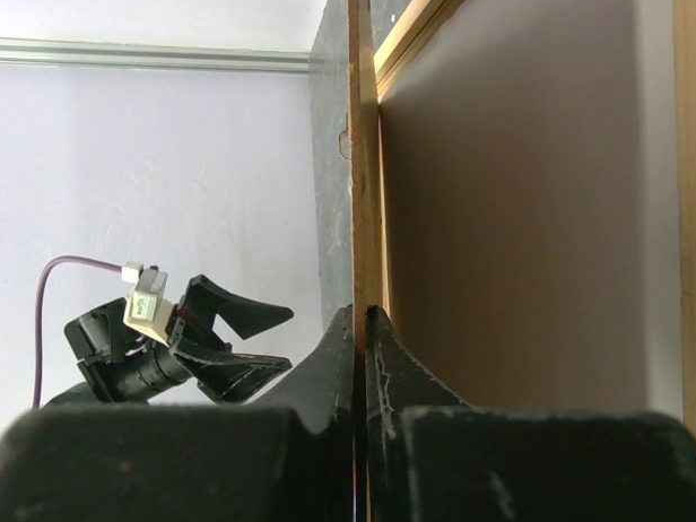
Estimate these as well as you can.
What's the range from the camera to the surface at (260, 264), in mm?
900 mm
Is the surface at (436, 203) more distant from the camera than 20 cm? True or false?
true
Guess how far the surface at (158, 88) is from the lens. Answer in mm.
858 mm
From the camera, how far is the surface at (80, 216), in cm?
83.5 cm
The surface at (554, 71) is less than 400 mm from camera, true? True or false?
true
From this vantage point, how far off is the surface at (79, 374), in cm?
83.5 cm
